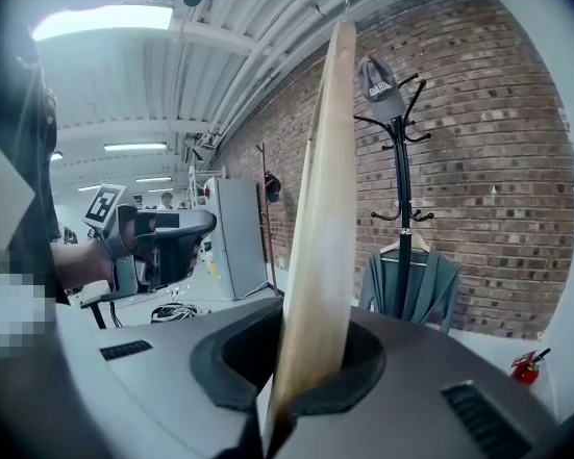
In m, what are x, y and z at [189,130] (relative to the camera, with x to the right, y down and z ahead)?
(-1.893, -1.849, 2.406)

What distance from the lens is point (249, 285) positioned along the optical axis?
1982mm

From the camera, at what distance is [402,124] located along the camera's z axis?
17.82 inches

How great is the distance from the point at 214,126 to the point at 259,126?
2.968 feet

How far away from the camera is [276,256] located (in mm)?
1969

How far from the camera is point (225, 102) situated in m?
1.54

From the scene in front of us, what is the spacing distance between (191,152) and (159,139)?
79.4cm

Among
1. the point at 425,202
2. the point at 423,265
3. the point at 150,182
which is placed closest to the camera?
the point at 423,265

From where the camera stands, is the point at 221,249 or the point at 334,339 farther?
the point at 221,249

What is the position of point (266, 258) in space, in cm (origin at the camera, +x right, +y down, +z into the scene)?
(-29.1, 40.8, 217.6)

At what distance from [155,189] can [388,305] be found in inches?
225.08

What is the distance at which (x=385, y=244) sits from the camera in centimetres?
88.6

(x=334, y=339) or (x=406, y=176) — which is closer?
(x=334, y=339)

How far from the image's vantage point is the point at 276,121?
1.51m

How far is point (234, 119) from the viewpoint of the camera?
6.390ft

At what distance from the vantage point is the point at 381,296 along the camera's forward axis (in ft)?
2.40

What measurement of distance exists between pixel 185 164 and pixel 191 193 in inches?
62.17

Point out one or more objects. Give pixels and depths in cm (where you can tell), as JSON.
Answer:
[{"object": "black coat rack", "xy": [402, 196], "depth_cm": 53.0}, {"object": "hanger", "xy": [322, 217]}, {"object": "cap", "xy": [378, 83], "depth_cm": 34.6}, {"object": "grey garment", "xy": [410, 283], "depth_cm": 60.8}]
